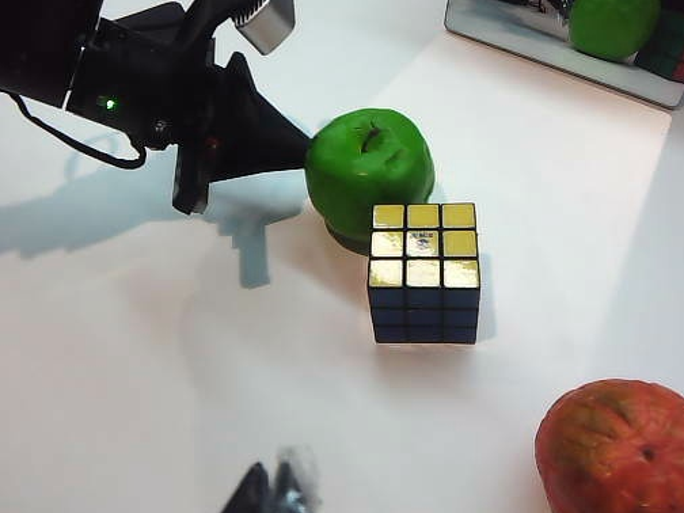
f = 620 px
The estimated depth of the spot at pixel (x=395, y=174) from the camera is 349 mm.
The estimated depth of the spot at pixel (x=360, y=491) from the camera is 315 mm.
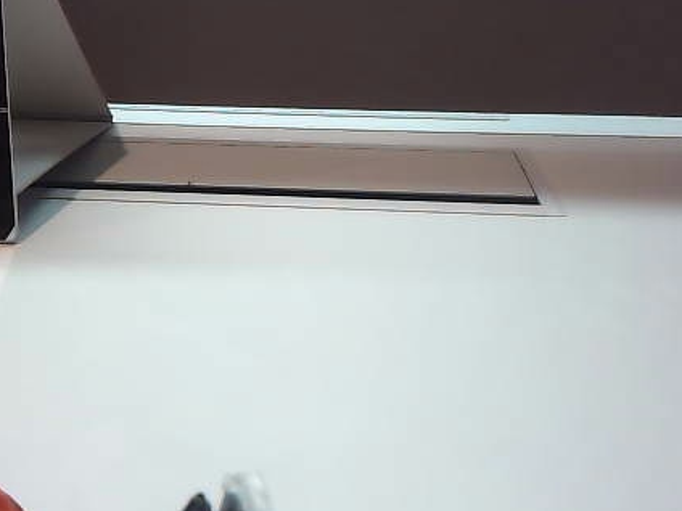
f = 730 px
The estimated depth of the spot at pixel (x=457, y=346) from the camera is 384 mm.
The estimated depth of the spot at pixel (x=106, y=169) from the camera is 554 mm.
